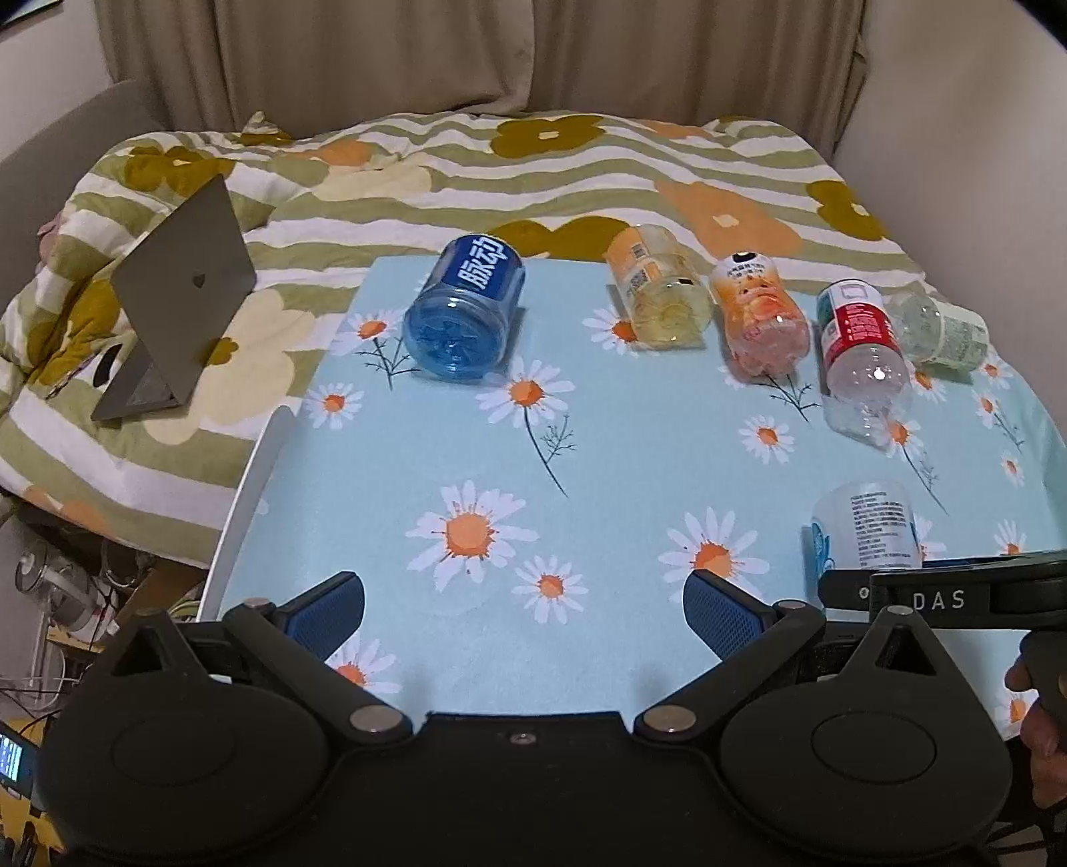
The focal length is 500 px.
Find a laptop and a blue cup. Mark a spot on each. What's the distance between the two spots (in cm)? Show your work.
Laptop: at (177, 294), depth ≈ 50.3 cm
Blue cup: at (464, 311), depth ≈ 28.3 cm
Difference in the image plane ≈ 43.1 cm
Depth difference = 50.3 − 28.3 = 22.0 cm
Distance = √(difference in the image plane² + depth difference²) = √(43.1² + 22.0²) = 48.4 cm
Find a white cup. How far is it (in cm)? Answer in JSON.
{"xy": [865, 527], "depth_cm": 20.8}
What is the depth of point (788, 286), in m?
0.69
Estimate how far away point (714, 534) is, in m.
0.26
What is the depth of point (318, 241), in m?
0.75
